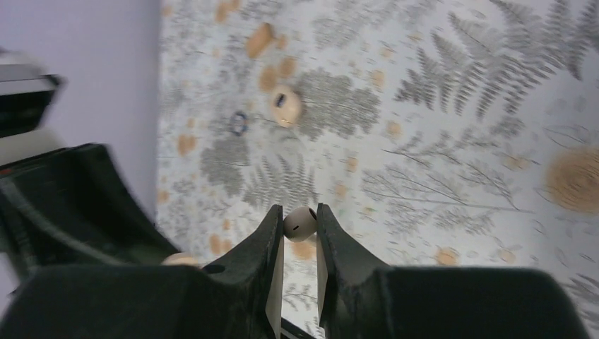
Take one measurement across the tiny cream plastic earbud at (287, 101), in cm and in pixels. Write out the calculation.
Real size ≈ 4.0 cm
Edge pixels: (274, 115), (296, 94)
Apparent size = √((296 - 274)² + (115 - 94)²) = 30 px
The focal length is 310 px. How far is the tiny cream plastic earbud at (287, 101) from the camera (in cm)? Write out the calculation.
Distance from the camera = focal length · real size / apparent size = 310 · 4.0 / 30 = 41.3 cm
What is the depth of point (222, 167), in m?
0.525
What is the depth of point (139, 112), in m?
0.754
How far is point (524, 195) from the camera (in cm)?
23.9
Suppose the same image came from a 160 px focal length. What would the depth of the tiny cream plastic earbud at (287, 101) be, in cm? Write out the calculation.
Distance from the camera = focal length · real size / apparent size = 160 · 4.0 / 30 = 21.3 cm
